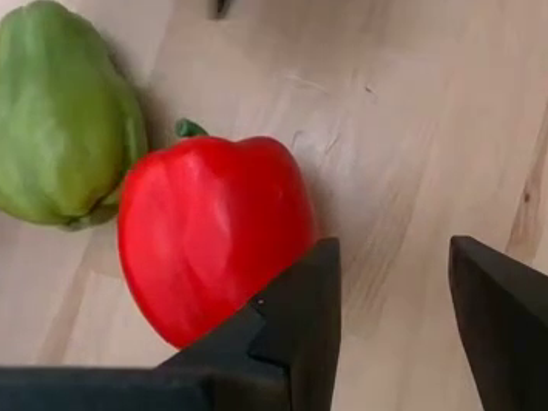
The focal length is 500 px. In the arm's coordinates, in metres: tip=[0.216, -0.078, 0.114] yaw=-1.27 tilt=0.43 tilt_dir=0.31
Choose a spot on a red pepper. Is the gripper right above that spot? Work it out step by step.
Red pepper: at (215, 217)
Spot straight below the gripper: (370, 240)
Offset right in the image ≈ -0.055 m
Offset up in the image ≈ 0.011 m
Image right, in the arm's axes = (cos(yaw), sin(yaw)) = (cos(-1.27), sin(-1.27)) = (0.296, -0.955)
Image up, in the arm's axes = (-sin(yaw), cos(yaw)) = (0.955, 0.296)
Move = offset right × image right + offset up × image up = -0.055 × (0.296, -0.955) + 0.011 × (0.955, 0.296) = (-0.006, 0.056) m
Target = tip + move = (0.216, -0.078) + (-0.006, 0.056) = (0.210, -0.022) m
Length of the move = √((-0.006)² + 0.056²) = 0.056 m
Lined up (within 0.02 m)? 0.056 ≥ 0.02, so no
